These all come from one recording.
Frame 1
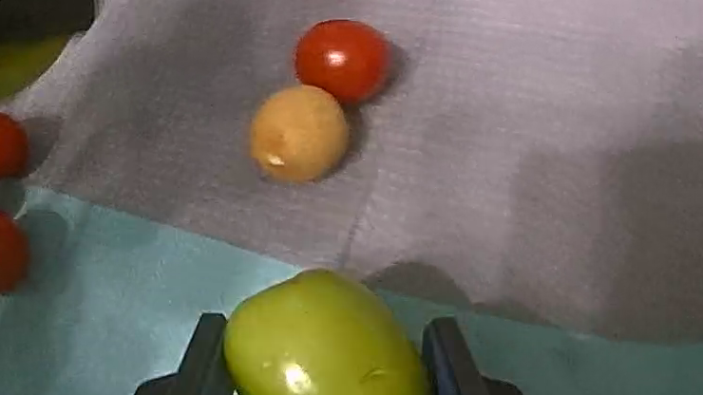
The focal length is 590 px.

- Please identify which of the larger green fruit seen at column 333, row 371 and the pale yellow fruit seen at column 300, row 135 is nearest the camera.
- The larger green fruit.
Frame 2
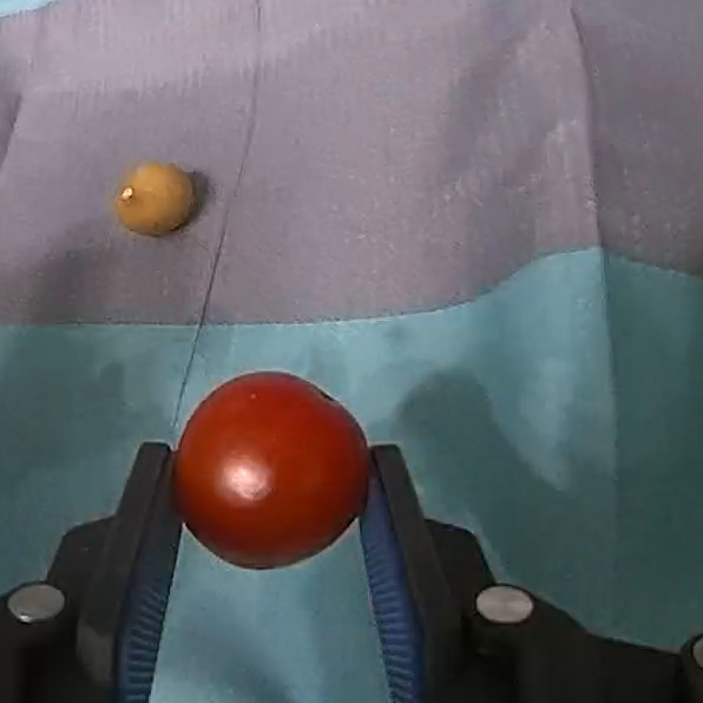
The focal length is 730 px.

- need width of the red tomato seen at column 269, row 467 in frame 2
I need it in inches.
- About 1.2 inches.
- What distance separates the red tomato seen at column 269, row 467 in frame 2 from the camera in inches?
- About 4.1 inches.
